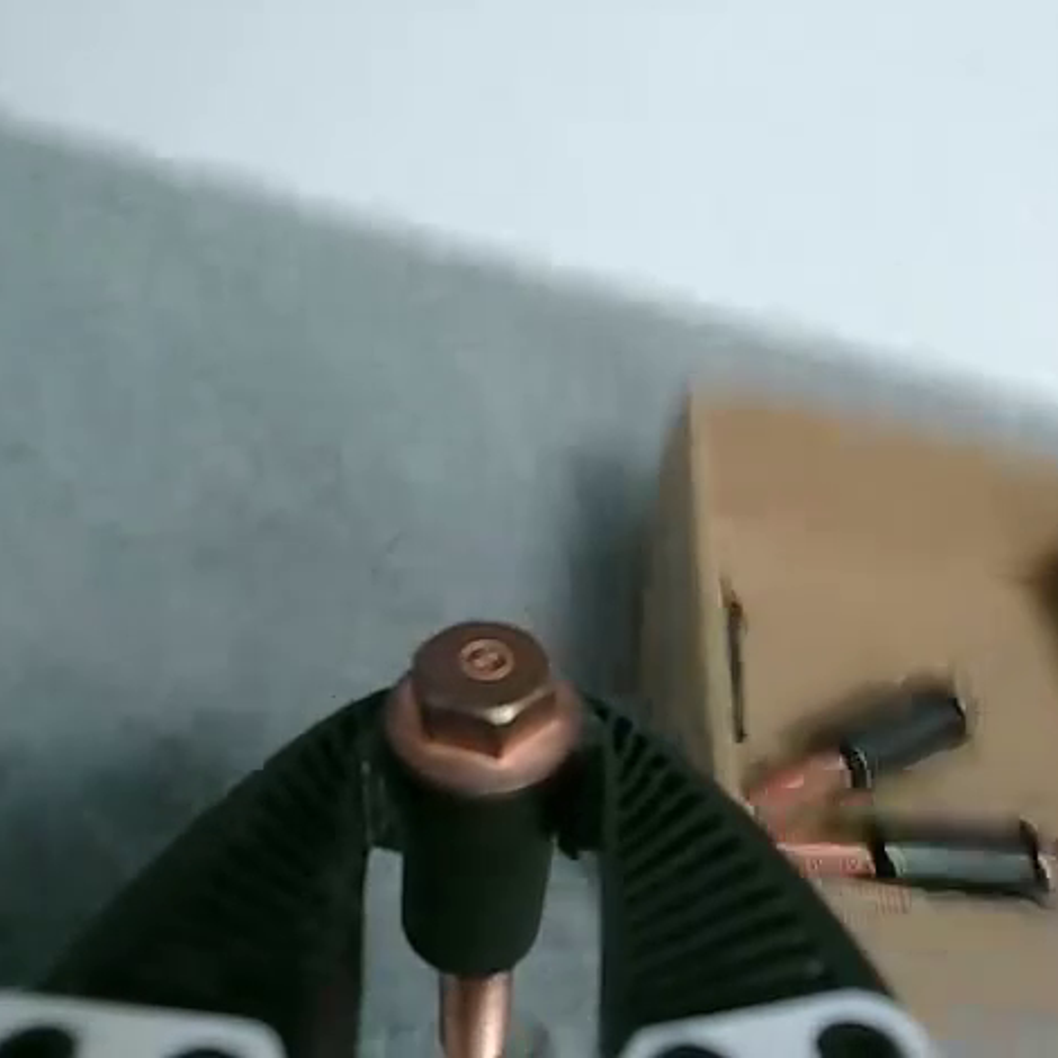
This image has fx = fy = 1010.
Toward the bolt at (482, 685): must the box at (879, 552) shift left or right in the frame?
left
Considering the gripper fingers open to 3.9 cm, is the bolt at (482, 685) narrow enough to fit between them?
Yes.
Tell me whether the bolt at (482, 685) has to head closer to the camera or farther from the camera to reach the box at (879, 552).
farther
